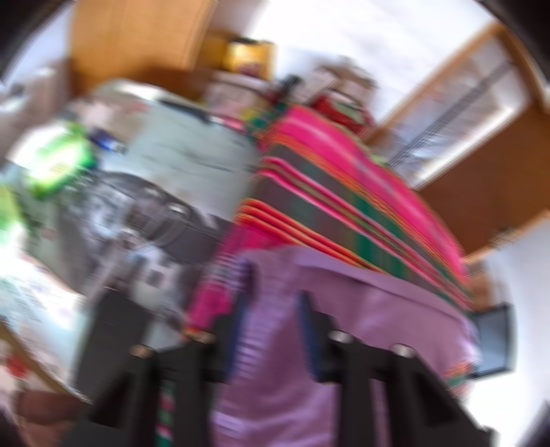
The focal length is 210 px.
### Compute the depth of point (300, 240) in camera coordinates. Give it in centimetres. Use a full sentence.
The image puts point (300, 240) at a depth of 21.7 cm.

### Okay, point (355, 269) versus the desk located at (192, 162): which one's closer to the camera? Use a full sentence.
In the depth comparison of point (355, 269) and the desk located at (192, 162), the closer one is point (355, 269).

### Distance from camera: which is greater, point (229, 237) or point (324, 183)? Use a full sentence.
Between point (324, 183) and point (229, 237), the one that lies farther from the camera is point (324, 183).

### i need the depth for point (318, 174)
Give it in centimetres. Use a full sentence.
The camera depth at point (318, 174) is 27.9 cm.

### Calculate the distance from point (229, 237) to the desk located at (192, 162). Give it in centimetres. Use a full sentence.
The straight-line distance between point (229, 237) and the desk located at (192, 162) is 23.1 cm.

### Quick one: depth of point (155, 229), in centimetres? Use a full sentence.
The z-distance from the camera to point (155, 229) is 27.1 cm.

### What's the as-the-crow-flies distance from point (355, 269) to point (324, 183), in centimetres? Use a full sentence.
Between point (355, 269) and point (324, 183), the distance is 12.9 cm.

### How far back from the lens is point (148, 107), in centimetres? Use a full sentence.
Measured from the camera, point (148, 107) is 34.9 cm away.

